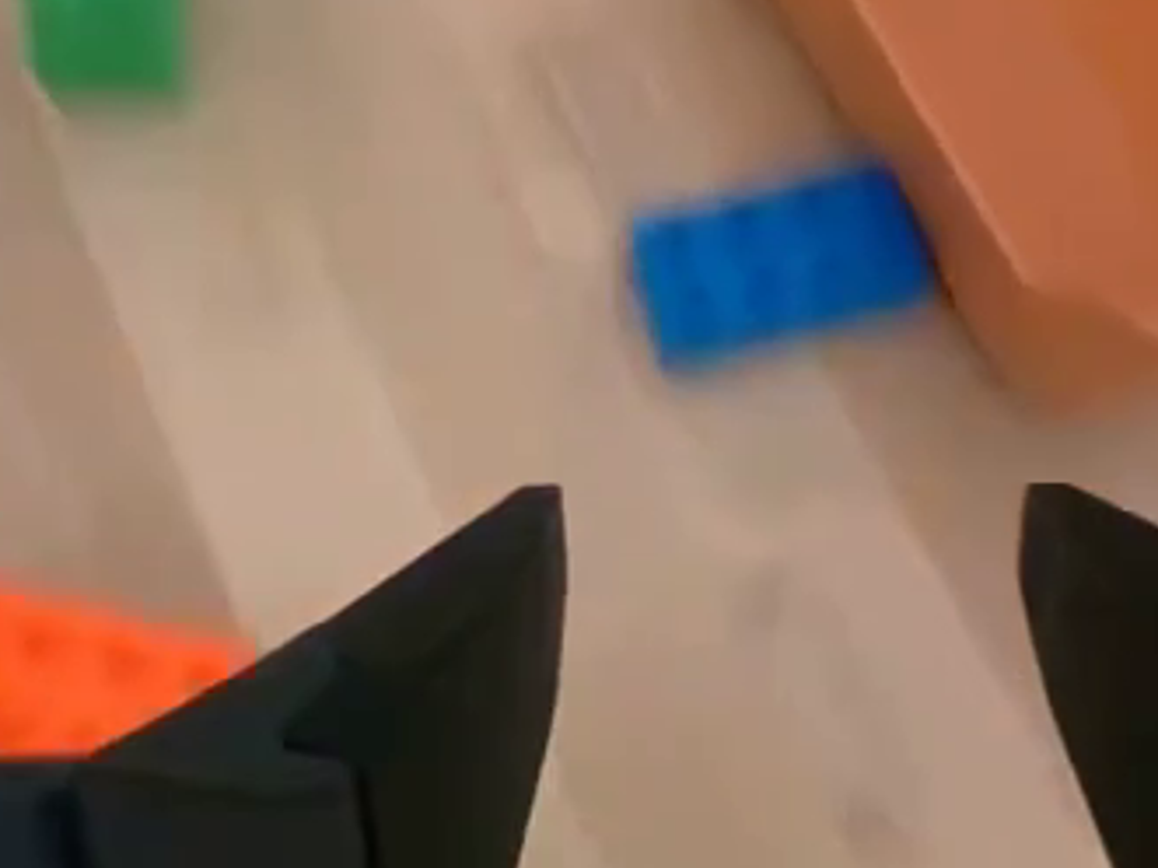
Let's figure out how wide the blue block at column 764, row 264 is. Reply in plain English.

Width-wise, the blue block at column 764, row 264 comes in at 1.3 inches.

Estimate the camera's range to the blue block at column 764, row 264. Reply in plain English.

The camera is separated from the blue block at column 764, row 264 by 9.8 inches.

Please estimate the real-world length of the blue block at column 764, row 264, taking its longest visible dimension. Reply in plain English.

The length of the blue block at column 764, row 264 is about 2.5 inches.

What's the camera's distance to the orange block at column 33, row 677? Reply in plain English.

From the viewpoint of this photo, the orange block at column 33, row 677 is 8.0 inches away.

